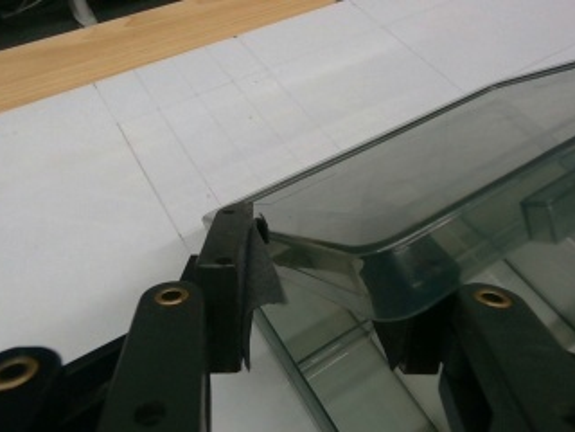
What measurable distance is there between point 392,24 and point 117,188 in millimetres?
277

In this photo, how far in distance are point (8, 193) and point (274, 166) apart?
16.5 cm

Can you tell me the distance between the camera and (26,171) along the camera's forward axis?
23.6 cm

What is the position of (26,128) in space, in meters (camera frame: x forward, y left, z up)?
(0.255, 0.178, 0.059)

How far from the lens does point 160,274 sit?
0.685 feet

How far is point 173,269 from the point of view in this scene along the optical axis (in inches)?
8.32

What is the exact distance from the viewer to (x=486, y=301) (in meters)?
0.075

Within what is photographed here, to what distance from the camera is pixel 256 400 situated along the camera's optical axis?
180mm

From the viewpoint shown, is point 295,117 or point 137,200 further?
point 295,117

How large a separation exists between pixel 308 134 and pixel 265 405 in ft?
0.570

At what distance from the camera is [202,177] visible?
0.806 ft

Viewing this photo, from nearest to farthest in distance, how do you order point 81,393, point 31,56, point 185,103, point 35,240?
point 81,393 → point 35,240 → point 185,103 → point 31,56

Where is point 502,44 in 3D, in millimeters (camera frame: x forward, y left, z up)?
(350, -189, 151)

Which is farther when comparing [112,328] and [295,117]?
[295,117]

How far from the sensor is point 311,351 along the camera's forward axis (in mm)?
193

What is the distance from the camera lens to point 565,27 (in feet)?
1.230

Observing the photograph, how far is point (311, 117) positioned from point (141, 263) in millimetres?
154
